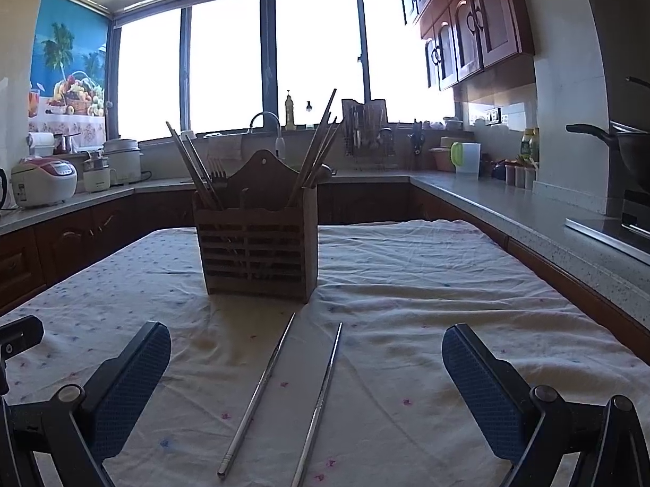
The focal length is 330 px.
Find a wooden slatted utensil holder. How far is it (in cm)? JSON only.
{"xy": [257, 244], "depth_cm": 38.8}
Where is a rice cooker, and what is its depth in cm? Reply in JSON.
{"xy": [39, 180], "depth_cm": 103.3}
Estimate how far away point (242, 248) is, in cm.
39.3
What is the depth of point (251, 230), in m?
0.39
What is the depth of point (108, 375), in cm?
7.0
